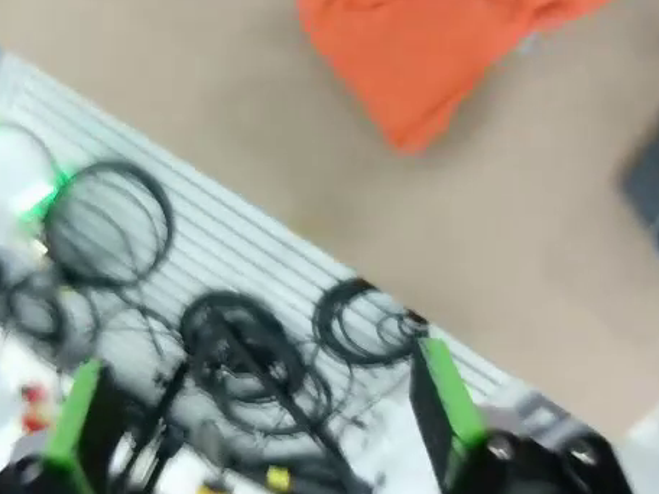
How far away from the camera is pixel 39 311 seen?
0.89 metres

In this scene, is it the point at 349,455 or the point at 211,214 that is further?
the point at 349,455

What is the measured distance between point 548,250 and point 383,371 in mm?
389

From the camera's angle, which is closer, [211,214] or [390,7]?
[390,7]

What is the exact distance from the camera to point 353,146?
1.799ft

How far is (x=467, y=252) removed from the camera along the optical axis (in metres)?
0.59

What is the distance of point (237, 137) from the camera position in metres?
0.56

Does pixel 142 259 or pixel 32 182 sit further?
pixel 142 259

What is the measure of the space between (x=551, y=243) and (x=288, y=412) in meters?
0.57

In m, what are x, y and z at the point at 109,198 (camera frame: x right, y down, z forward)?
(-0.346, -0.075, 0.780)

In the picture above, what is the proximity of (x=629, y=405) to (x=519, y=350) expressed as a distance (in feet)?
0.72

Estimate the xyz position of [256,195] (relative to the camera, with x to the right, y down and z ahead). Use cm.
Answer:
(-8.2, -5.8, 59.0)

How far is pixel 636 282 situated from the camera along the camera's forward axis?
0.57 meters

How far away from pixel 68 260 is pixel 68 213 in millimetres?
91

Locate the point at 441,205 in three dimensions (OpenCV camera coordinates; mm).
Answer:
(122, -44, 566)

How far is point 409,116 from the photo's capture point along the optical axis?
0.47m

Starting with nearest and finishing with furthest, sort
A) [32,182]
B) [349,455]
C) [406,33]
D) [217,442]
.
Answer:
[406,33]
[32,182]
[349,455]
[217,442]

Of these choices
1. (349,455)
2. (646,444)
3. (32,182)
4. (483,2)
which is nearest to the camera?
(483,2)

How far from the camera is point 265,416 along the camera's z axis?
948mm

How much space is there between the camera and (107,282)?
849 millimetres

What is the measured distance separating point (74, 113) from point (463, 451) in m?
0.78

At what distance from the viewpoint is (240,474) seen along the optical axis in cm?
100.1

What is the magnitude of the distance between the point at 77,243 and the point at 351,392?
1.766 ft
